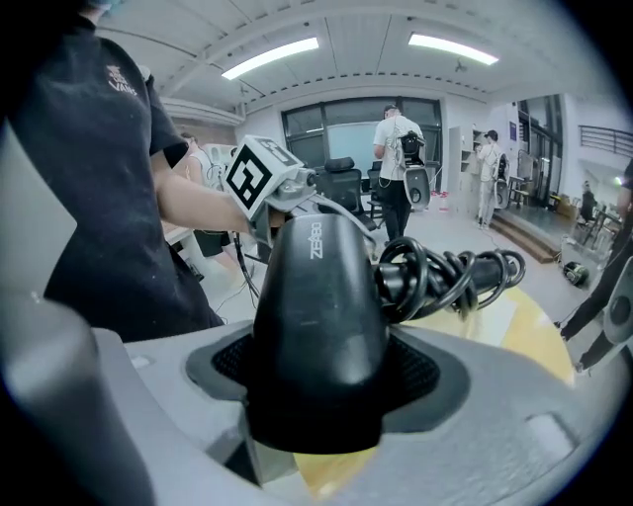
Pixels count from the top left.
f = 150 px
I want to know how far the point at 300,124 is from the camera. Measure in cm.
285
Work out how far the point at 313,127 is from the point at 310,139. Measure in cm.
29
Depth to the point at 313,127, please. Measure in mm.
2850
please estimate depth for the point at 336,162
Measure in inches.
63
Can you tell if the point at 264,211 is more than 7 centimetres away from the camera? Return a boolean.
true
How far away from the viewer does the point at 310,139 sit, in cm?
298
